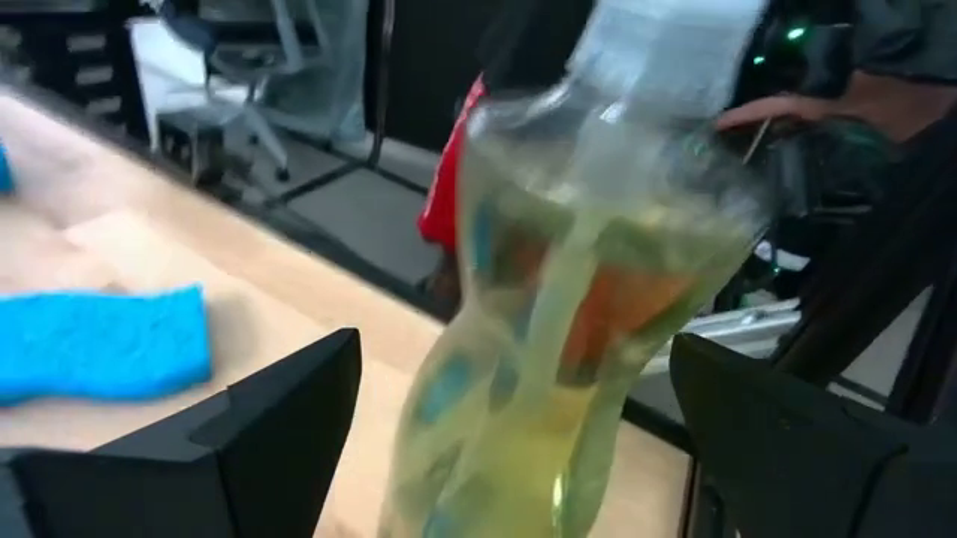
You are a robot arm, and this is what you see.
### Does the end effector need a leftward or rightward shift to align with the blue sponge at column 97, row 345?
[1] left
[2] right
[1]

### How far is it, along the gripper's heading, from the fingertips to the blue sponge at column 97, row 345?
[1] 16.8 cm
[2] 11.9 cm
[2]

